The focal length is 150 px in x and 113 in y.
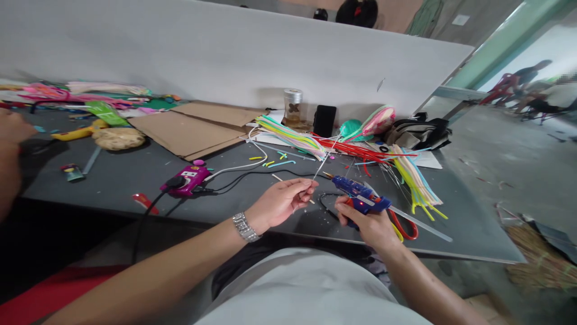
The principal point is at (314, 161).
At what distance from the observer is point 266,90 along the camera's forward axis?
2.079 feet

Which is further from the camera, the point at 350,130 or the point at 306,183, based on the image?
the point at 350,130

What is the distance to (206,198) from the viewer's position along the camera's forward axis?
371 mm

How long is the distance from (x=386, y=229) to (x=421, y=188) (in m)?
0.314

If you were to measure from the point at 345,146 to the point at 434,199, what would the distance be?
346 millimetres

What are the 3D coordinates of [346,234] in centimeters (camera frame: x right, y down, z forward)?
(7.5, 22.6, 34.2)

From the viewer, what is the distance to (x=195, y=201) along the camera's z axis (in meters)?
0.363

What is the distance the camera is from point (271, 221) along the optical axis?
23.3 centimetres

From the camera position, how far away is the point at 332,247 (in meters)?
0.445

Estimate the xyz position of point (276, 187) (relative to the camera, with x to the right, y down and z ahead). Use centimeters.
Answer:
(-6.9, 6.2, 26.8)

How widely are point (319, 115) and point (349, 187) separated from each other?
452 millimetres

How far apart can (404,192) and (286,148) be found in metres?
0.441

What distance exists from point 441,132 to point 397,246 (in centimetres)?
59.2

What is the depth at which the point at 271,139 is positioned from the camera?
56.4cm

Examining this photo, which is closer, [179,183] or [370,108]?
[179,183]

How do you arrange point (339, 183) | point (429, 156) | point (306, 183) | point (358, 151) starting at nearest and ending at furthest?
1. point (339, 183)
2. point (306, 183)
3. point (358, 151)
4. point (429, 156)

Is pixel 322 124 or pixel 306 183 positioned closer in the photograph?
pixel 306 183

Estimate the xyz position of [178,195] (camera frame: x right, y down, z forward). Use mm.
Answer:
(-332, 110, 360)

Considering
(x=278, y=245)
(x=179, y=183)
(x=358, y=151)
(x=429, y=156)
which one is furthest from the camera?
(x=429, y=156)

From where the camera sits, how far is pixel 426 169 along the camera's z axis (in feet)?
1.878

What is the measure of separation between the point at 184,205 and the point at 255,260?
255 mm

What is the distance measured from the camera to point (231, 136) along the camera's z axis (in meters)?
0.534

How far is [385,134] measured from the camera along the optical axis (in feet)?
2.139
